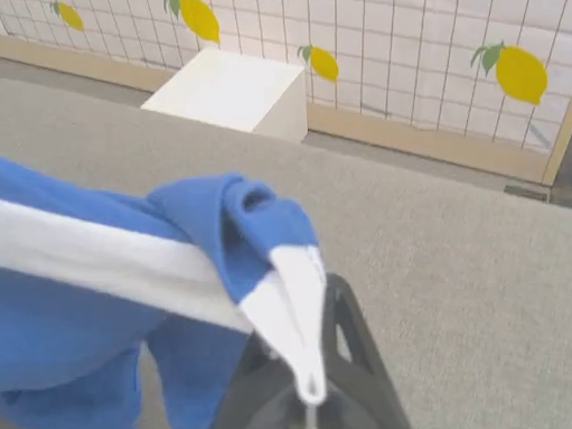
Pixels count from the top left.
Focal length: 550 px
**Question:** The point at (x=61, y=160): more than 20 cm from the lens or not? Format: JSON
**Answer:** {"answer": true}

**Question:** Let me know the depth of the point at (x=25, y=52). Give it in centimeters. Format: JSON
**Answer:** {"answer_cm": 135.7}

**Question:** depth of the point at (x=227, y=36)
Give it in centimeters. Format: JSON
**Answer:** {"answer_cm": 105.5}

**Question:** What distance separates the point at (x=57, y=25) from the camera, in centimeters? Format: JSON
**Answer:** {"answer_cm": 124.3}

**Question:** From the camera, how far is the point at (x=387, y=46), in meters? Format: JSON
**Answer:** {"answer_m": 0.920}

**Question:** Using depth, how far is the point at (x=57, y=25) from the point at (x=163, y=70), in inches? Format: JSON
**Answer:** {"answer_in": 10.9}

